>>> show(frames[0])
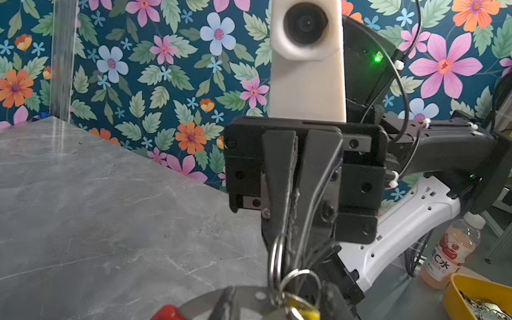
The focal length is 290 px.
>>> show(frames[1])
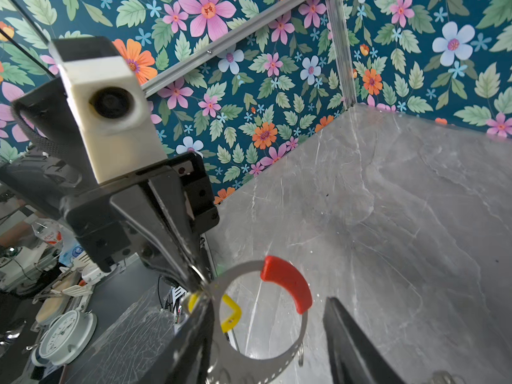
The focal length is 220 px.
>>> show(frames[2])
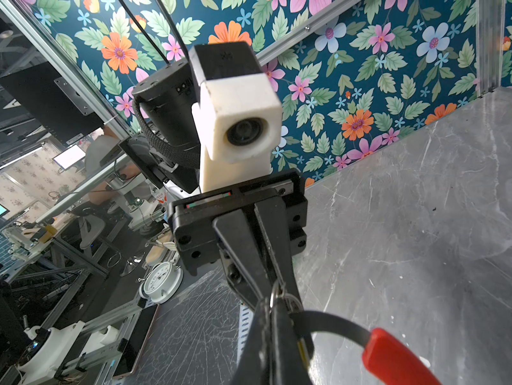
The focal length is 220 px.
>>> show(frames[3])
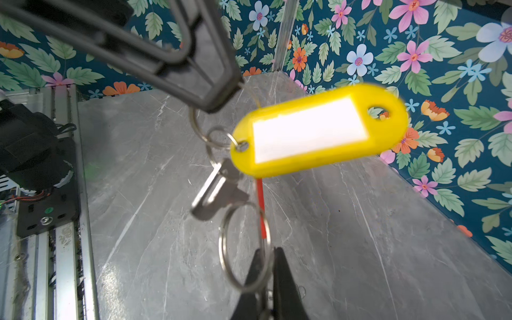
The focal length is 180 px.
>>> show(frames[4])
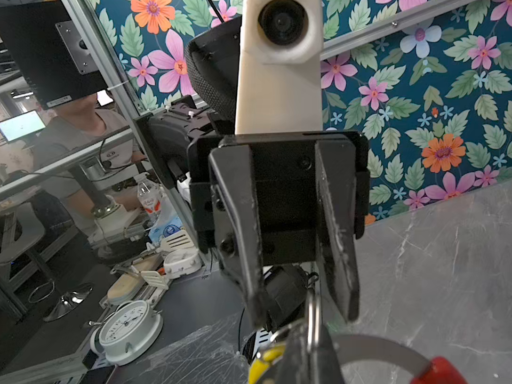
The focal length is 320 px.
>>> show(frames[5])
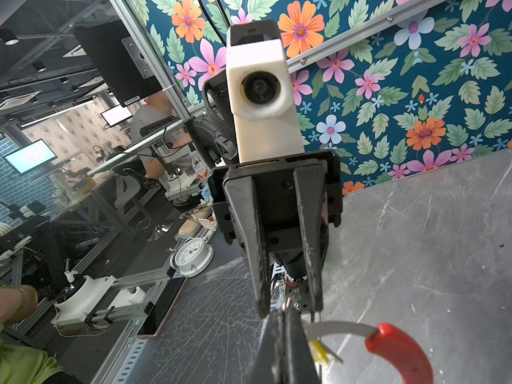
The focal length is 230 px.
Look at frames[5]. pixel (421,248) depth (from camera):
458 mm
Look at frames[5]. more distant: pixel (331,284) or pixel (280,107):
pixel (331,284)
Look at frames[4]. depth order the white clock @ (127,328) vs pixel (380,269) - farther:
the white clock @ (127,328)
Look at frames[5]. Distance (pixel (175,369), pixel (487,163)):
871 mm
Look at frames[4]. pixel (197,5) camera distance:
650 mm
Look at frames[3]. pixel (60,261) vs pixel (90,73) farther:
pixel (90,73)
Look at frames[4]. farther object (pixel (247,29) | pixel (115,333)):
pixel (115,333)
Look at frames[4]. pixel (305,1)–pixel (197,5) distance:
606 mm
